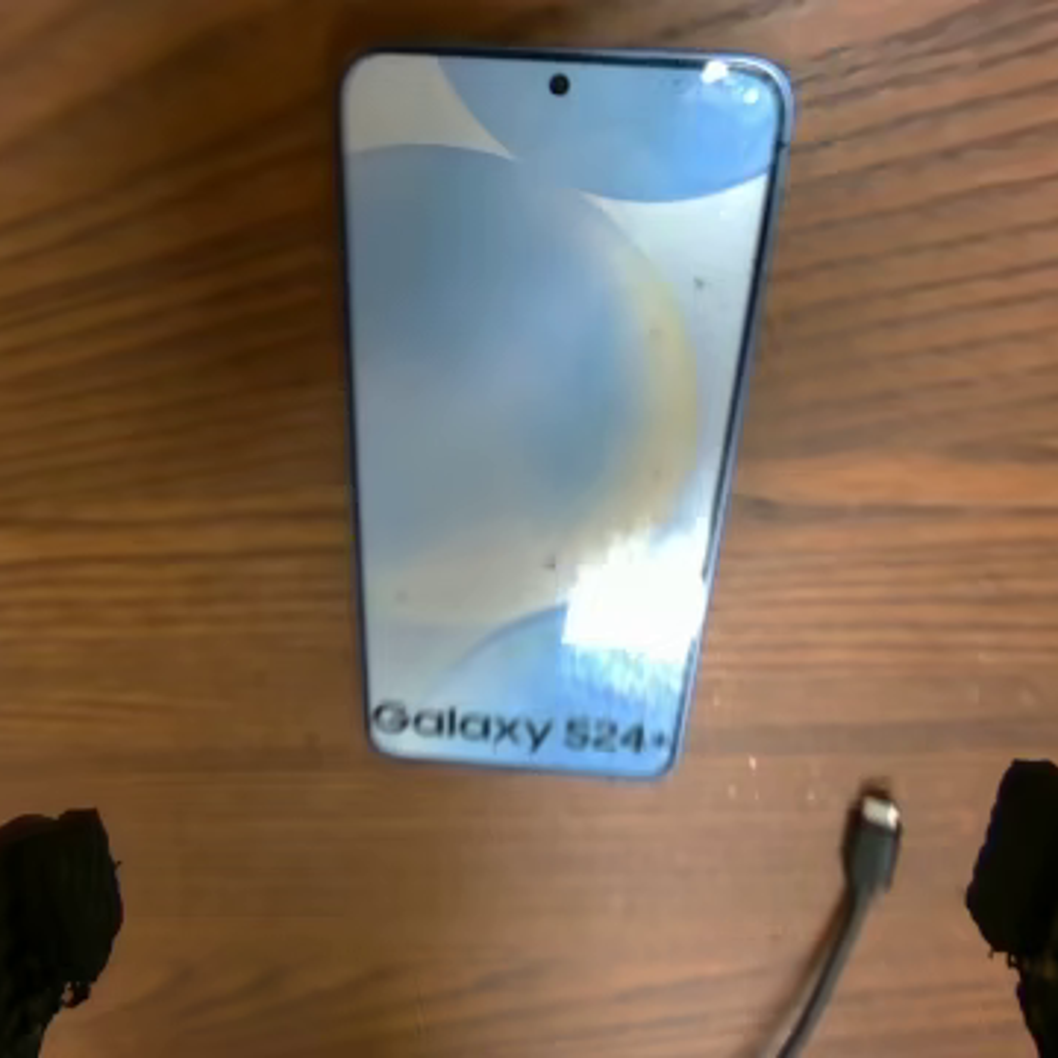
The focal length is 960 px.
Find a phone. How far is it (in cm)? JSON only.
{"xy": [562, 174], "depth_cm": 16.1}
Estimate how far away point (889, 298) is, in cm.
17.5
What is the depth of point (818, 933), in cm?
27.0
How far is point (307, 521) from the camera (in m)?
0.210
